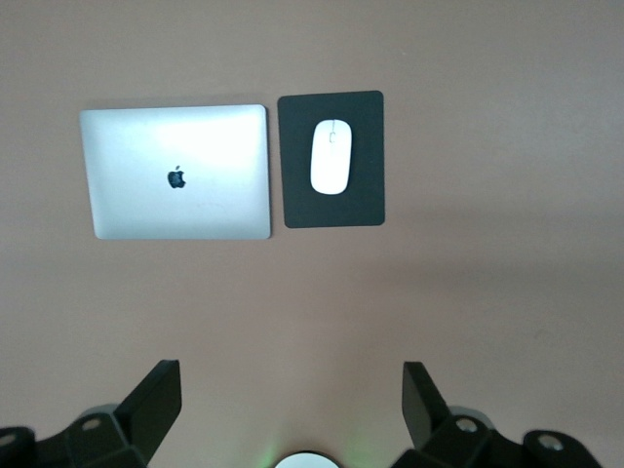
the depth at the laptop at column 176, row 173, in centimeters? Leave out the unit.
61.3
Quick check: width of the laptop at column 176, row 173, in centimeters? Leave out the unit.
21.2
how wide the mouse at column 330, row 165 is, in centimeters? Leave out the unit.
6.0
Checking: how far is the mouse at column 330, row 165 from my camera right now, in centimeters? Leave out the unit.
58.4
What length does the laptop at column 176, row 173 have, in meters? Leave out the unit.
0.305
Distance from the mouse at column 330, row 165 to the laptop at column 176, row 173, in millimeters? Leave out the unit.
249
